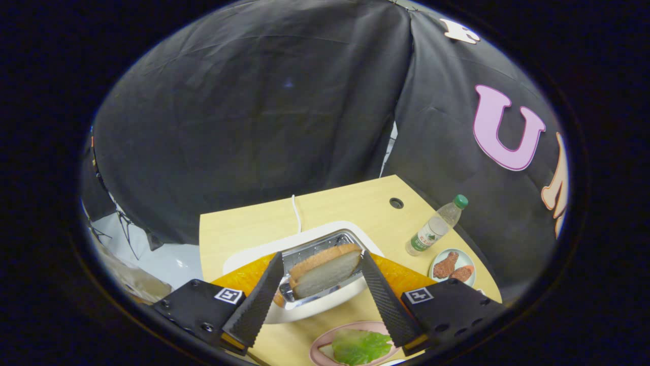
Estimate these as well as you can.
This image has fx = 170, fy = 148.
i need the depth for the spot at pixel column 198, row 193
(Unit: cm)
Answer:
Close to 53.4 cm.
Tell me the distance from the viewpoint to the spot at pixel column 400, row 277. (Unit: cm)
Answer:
About 9.2 cm.
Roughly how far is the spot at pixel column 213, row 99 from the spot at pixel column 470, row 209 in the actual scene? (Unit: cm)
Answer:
Around 98.3 cm.
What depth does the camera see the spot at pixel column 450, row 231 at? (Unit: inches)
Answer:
It's about 18.4 in away.
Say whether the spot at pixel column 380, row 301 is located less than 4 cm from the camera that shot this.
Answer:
no
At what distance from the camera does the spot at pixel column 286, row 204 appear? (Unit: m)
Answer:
0.476 m.
